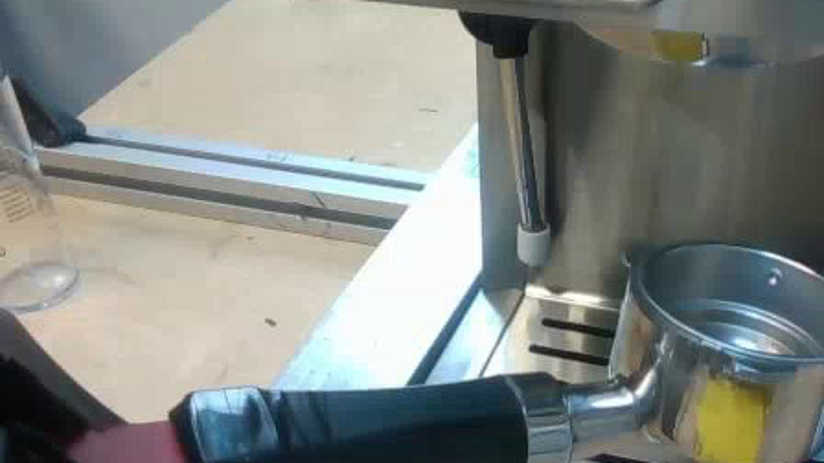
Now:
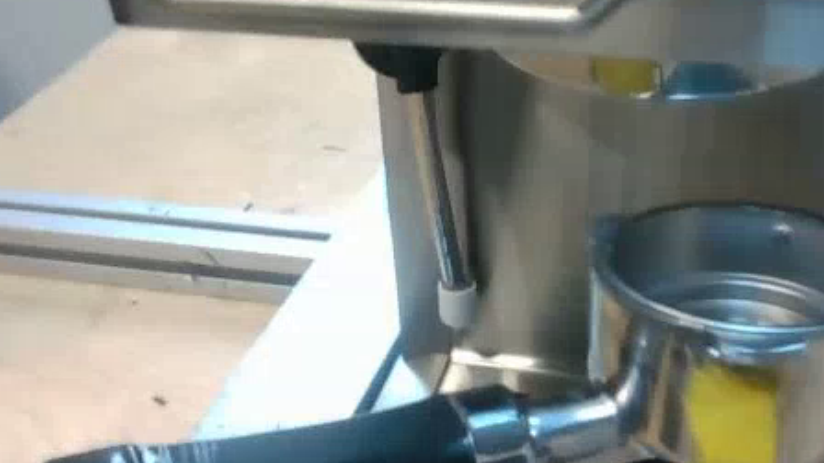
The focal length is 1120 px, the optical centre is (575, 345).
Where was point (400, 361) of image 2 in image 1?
[479, 295]
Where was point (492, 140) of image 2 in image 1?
[571, 102]
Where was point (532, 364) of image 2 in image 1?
[597, 302]
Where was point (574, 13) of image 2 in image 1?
out of view
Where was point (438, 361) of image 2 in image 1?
[513, 295]
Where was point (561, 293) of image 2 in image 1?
[624, 239]
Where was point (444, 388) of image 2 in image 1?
[518, 318]
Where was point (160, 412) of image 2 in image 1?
[272, 332]
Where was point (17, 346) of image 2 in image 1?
[149, 269]
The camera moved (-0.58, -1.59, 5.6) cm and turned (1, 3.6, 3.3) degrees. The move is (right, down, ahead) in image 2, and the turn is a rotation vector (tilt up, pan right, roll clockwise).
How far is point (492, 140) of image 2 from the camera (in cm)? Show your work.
Same point in image 1: (571, 102)
Lens distortion: small
Corrected for the turn = (571, 102) rotated by (-1, -3.6, -3.3) degrees = (487, 124)
Disparity in y = 124 - 140 = -16 px
Pixels from centre = 124 - 345 = -221 px
Depth = (focal length · move down - pixels from centre · move ahead) / disparity = (1120 · (-1.59) - (-221) · 5.6) / (-16) = (-1780.8 - (-1237.6)) / (-16) = -543.2 / (-16) = 34.0 cm
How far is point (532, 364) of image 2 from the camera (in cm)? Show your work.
Same point in image 1: (597, 302)
Lens distortion: small
Corrected for the turn = (597, 302) rotated by (-1, -3.6, -3.3) degrees = (525, 322)
Disparity in y = 322 - 364 = -42 px
Pixels from centre = 322 - 345 = -23 px
Depth = (focal length · move down - pixels from centre · move ahead) / disparity = (1120 · (-1.59) - (-23) · 5.6) / (-42) = (-1780.8 - (-128.8)) / (-42) = -1652 / (-42) = 39.3 cm
